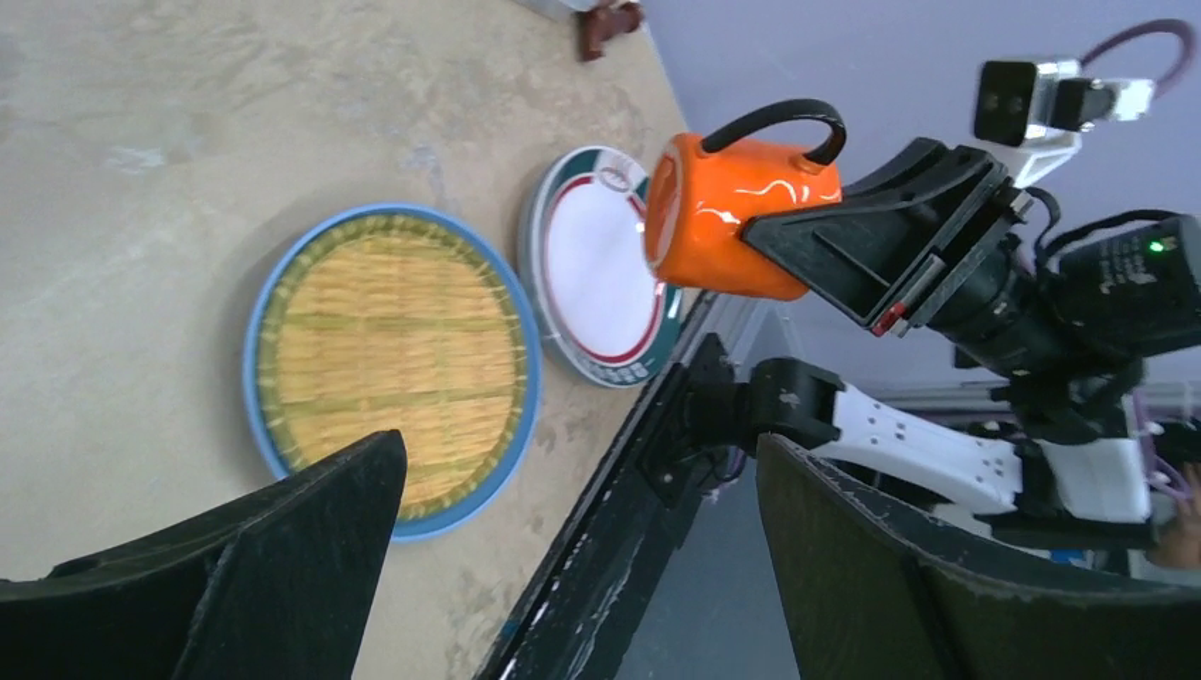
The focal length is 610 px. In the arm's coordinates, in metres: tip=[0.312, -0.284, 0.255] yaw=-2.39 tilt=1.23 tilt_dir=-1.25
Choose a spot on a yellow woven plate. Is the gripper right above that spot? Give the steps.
Yellow woven plate: at (394, 336)
Going straight down, the gripper lands at: (214, 447)
Error right in the image ≈ 0.085 m
Error up in the image ≈ 0.068 m
Image right, in the arm's axes = (cos(yaw), sin(yaw)) = (cos(-2.39), sin(-2.39)) = (-0.731, -0.683)
Image up, in the arm's axes = (-sin(yaw), cos(yaw)) = (0.683, -0.731)
Move = error right * image right + error up * image up = 0.085 * (-0.731, -0.683) + 0.068 * (0.683, -0.731) = (-0.016, -0.108) m
Goal = tip + move = (0.312, -0.284) + (-0.016, -0.108) = (0.296, -0.392) m
Distance to move = sqrt((-0.016)^2 + (-0.108)^2) = 0.109 m
Lined up (within 0.02 m)? 0.109 >= 0.02, so no
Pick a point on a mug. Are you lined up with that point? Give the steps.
Mug: at (731, 177)
Going straight down, the gripper lands at: (214, 447)
Error right in the image ≈ 0.141 m
Error up in the image ≈ 0.131 m
Image right, in the arm's axes = (cos(yaw), sin(yaw)) = (cos(-2.39), sin(-2.39)) = (-0.731, -0.683)
Image up, in the arm's axes = (-sin(yaw), cos(yaw)) = (0.683, -0.731)
Move = error right * image right + error up * image up = 0.141 * (-0.731, -0.683) + 0.131 * (0.683, -0.731) = (-0.014, -0.192) m
Goal = tip + move = (0.312, -0.284) + (-0.014, -0.192) = (0.298, -0.476) m
Distance to move = sqrt((-0.014)^2 + (-0.192)^2) = 0.193 m
Lined up (within 0.02 m)? 0.193 >= 0.02, so no
